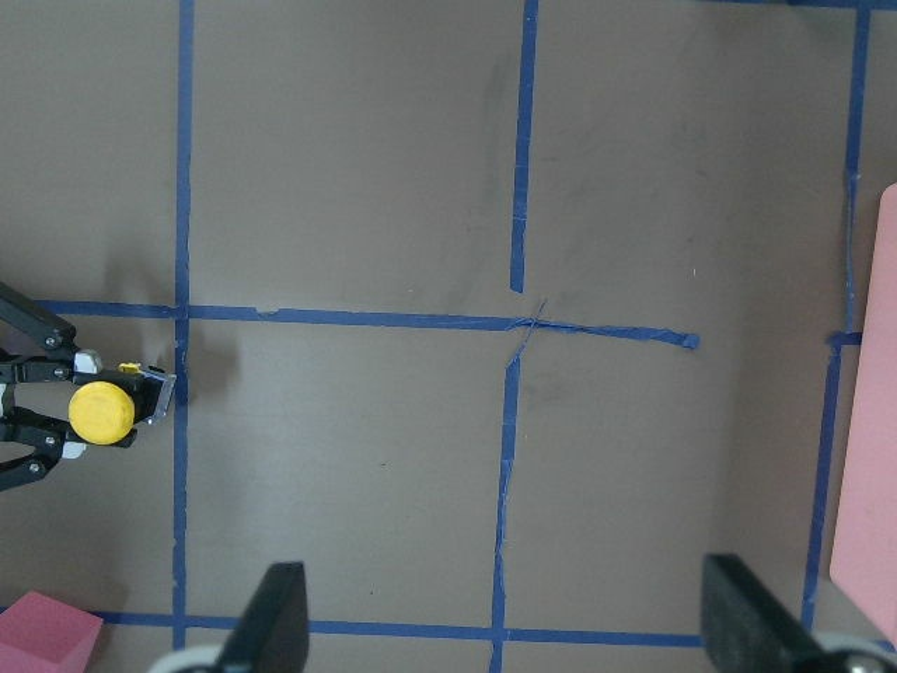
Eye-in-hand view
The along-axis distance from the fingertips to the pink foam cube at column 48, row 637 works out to 0.274 m.
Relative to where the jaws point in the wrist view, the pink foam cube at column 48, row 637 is 0.182 m down.
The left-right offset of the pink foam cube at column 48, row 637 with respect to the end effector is 0.298 m to the left.
